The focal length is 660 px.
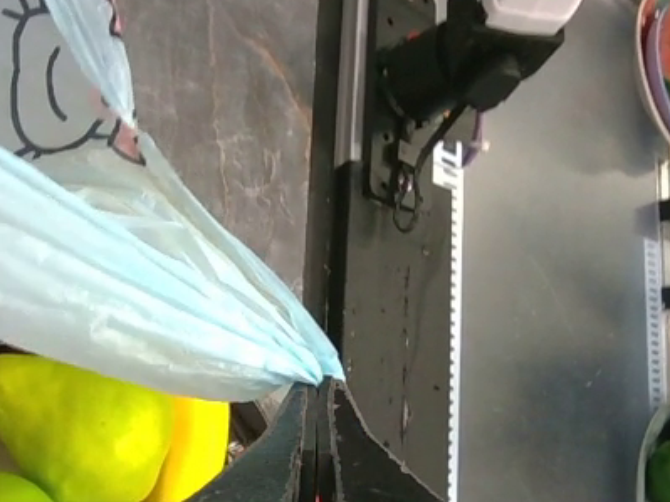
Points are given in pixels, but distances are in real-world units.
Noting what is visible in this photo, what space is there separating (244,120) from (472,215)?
23.5 cm

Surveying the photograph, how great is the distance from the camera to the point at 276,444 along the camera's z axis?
0.102 meters

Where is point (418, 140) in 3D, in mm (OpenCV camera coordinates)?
(67, -88, 539)

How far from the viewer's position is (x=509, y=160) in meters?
0.639

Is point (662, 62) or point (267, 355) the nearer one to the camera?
point (267, 355)

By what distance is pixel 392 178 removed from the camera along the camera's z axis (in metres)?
0.517

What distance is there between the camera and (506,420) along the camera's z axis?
567 mm

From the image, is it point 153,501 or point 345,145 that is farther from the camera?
point 345,145

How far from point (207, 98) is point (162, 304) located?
0.304 m

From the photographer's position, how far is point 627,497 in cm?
67.7

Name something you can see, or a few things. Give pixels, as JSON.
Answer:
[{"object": "plastic bag", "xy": [29, 244]}]

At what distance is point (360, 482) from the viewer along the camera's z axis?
0.284 ft

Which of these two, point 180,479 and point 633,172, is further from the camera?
point 633,172

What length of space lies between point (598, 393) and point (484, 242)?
0.225 metres

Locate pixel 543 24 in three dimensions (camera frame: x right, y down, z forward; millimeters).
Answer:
(125, -135, 408)

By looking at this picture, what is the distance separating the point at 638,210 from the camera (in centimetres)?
79.6

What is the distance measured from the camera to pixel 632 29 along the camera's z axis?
86.7 centimetres

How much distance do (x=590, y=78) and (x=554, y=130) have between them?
118mm
